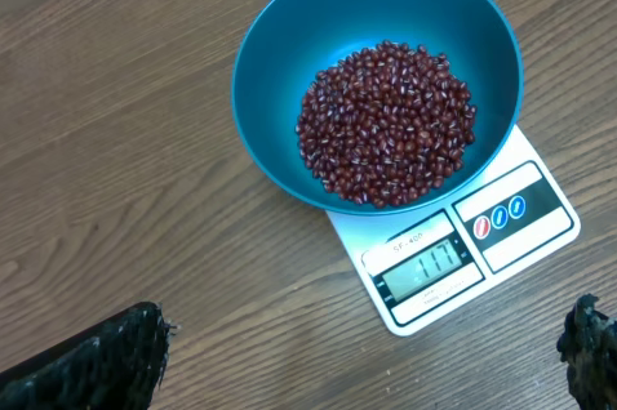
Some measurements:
How much approach distance remains between the fingertips and the display near x=436, y=262? Use cm. Format: JSON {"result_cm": 16.3}
What's the horizontal offset of the display near x=436, y=262 from the tool tip in this view? Use cm. Format: JSON Count left as positive. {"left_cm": -4.6}
